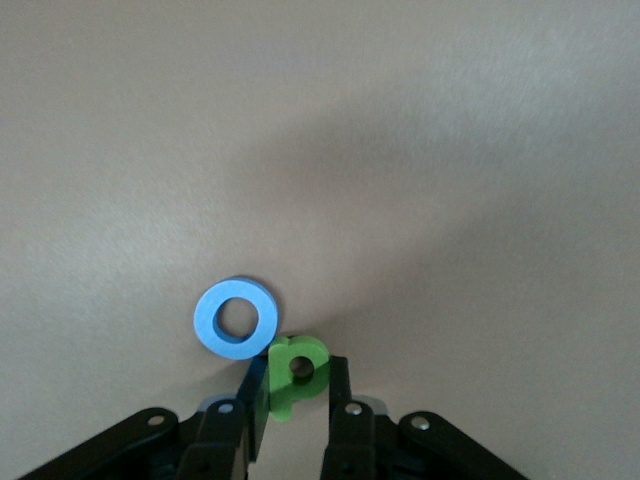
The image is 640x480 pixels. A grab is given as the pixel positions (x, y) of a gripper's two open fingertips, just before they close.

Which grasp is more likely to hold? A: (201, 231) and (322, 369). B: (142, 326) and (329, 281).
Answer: B

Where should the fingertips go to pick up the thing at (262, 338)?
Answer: [[192, 361], [298, 282]]

